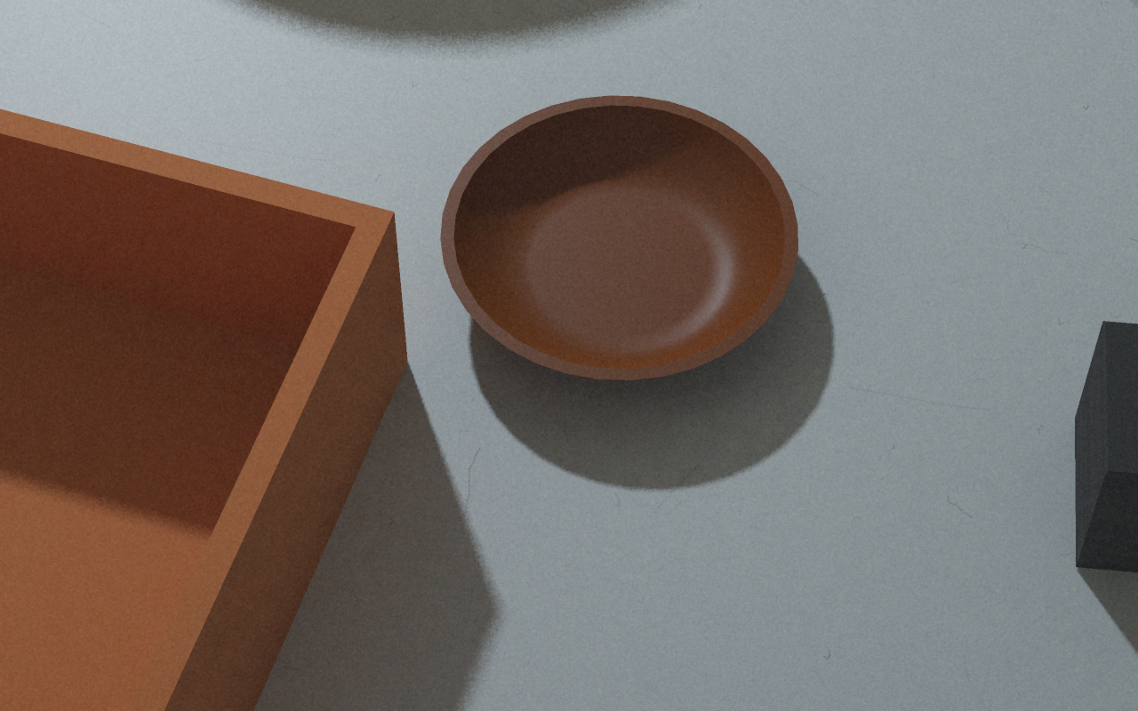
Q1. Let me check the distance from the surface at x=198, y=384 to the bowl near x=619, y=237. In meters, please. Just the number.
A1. 0.101

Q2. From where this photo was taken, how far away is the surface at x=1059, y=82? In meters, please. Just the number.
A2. 0.625

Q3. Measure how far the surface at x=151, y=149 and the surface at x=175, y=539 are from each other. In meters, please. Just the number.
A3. 0.082

